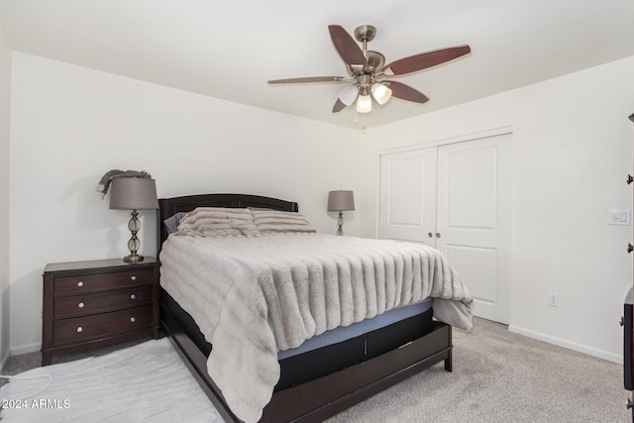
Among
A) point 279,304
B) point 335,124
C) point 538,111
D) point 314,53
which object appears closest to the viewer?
point 279,304

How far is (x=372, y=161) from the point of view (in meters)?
4.85

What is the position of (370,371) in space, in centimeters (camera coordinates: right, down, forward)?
(32, 94, 190)

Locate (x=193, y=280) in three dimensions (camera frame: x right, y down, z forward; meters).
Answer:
(-0.78, 0.44, 2.05)

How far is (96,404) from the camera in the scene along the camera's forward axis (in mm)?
1923

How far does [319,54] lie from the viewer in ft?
8.45

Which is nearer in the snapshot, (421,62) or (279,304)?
(279,304)

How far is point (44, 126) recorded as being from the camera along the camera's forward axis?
2709 millimetres

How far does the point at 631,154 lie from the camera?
254 centimetres

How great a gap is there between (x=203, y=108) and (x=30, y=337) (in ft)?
8.47

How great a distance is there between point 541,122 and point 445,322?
216 centimetres

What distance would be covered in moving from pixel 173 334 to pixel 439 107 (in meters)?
3.63

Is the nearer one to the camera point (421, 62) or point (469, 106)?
point (421, 62)

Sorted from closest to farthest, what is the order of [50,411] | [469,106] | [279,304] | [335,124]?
1. [279,304]
2. [50,411]
3. [469,106]
4. [335,124]

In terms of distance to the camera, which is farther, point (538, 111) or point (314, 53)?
point (538, 111)

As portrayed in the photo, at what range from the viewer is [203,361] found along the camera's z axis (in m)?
1.86

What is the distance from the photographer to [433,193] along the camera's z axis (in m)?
4.09

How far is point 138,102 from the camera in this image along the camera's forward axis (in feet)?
10.3

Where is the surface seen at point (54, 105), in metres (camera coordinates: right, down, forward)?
(-2.22, -0.90, 2.75)

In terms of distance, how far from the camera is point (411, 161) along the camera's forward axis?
436cm

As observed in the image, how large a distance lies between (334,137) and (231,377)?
12.4 feet

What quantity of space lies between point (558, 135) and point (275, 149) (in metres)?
2.96

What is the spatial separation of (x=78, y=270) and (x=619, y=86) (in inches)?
177
